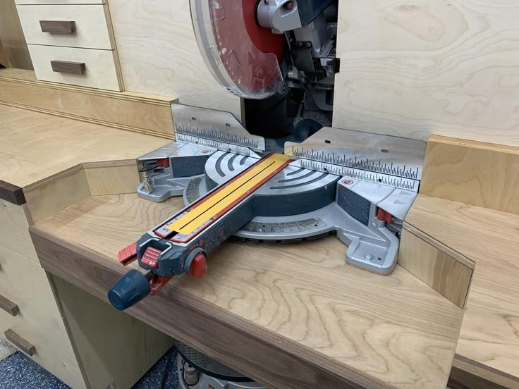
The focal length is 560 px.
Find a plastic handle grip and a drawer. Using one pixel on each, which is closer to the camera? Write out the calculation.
Plastic handle grip: pixel (129, 289), depth ≈ 85.3 cm
Drawer: pixel (67, 25), depth ≈ 141.1 cm
Depths: 85.3 < 141.1
Closer: plastic handle grip
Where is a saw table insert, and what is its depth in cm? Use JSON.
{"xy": [226, 196], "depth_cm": 101.7}
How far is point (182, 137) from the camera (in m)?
1.345
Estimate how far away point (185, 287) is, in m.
0.930
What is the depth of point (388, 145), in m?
1.068
